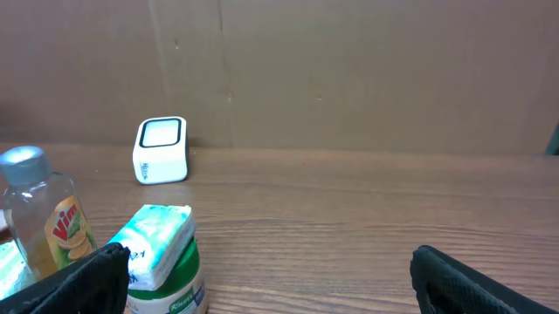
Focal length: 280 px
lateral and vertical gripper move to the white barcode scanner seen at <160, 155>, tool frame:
0.205 meters left, then 0.133 meters down
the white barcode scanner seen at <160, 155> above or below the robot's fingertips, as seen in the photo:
above
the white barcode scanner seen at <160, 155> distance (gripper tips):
0.447 meters
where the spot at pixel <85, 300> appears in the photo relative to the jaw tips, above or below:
below
